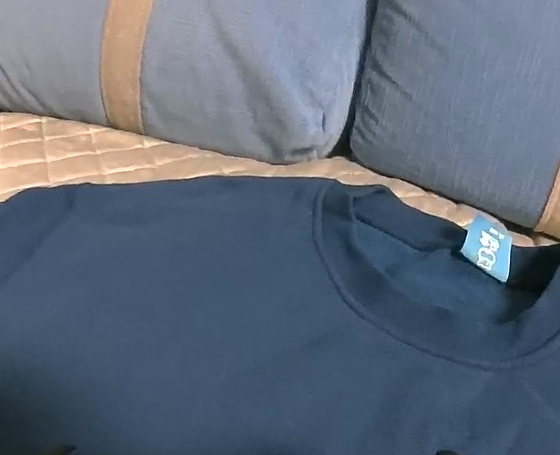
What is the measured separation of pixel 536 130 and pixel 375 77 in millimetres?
127

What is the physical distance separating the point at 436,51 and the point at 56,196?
28.3cm

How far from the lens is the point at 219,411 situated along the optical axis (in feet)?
0.72

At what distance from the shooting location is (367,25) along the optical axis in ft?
1.34

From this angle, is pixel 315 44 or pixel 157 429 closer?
pixel 157 429

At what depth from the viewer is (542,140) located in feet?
1.16

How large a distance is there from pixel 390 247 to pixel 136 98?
25.7 centimetres

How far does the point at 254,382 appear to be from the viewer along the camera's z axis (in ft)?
0.77

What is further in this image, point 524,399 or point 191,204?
point 191,204

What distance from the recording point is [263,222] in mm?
324

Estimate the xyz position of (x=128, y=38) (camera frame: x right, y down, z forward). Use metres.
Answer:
(-0.123, -0.161, 0.420)

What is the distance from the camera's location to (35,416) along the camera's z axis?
8.07 inches

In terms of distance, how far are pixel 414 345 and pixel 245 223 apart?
0.12m

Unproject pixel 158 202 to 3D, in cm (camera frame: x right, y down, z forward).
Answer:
(-7.7, -1.7, 33.9)

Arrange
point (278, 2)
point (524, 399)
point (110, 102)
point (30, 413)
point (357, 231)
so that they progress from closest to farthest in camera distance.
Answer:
point (30, 413), point (524, 399), point (357, 231), point (278, 2), point (110, 102)

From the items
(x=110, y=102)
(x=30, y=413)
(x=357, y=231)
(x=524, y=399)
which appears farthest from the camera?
(x=110, y=102)

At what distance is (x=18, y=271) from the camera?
0.28 metres

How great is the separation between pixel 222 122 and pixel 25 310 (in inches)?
9.22

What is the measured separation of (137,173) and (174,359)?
8.40 inches

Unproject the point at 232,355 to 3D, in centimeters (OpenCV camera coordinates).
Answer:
(-2.2, 6.0, 24.7)

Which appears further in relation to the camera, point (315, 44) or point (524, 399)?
point (315, 44)

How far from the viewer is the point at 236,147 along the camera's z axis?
44.2 cm

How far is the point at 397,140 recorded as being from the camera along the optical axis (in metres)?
0.41
